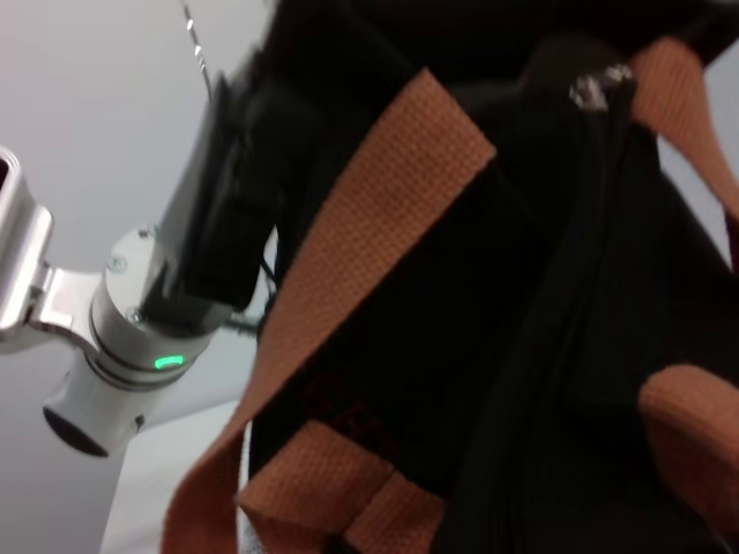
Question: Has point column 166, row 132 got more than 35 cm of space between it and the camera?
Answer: yes

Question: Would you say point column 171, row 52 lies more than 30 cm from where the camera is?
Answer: yes

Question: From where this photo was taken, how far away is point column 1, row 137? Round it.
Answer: 69 cm

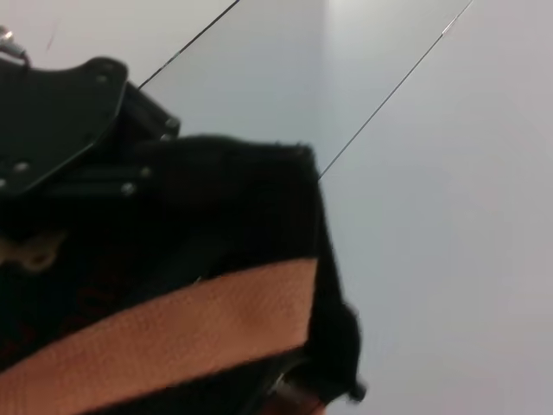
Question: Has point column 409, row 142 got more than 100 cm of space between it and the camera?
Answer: no

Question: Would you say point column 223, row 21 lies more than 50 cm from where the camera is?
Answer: yes

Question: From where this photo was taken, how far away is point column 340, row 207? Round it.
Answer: 71 cm

